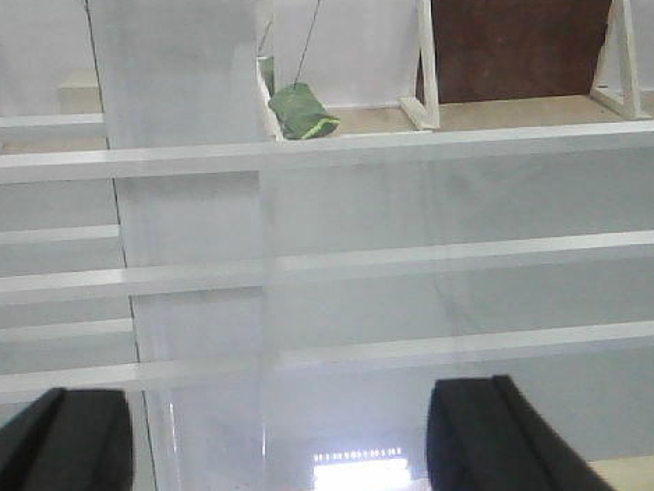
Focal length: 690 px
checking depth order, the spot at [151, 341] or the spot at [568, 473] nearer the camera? spot at [568, 473]
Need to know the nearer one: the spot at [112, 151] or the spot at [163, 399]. spot at [112, 151]
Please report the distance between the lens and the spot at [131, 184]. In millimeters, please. 371
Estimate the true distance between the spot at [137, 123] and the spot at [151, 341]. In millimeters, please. 123
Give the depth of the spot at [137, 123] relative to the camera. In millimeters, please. 353
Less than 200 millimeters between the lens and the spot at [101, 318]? no
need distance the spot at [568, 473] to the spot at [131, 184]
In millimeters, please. 316
